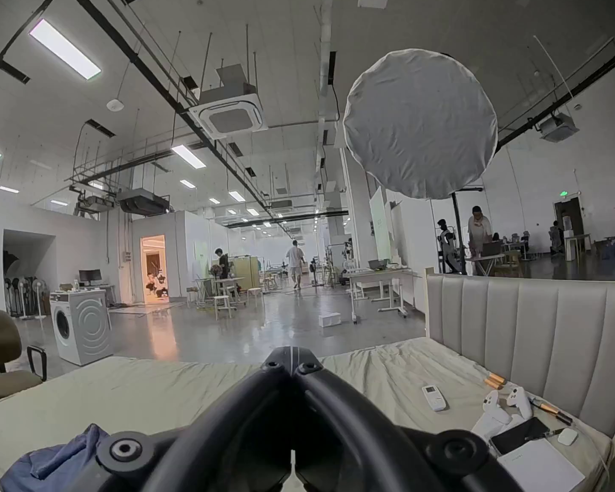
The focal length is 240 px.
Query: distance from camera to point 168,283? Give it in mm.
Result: Somewhere near 6678 mm.
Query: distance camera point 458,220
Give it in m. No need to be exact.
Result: 1.44 m.
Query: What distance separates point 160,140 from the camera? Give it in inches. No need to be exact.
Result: Approximately 230 in.
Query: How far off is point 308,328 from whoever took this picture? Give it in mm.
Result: Roughly 3524 mm.
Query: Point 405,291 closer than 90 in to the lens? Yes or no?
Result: No
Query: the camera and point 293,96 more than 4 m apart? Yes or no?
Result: Yes
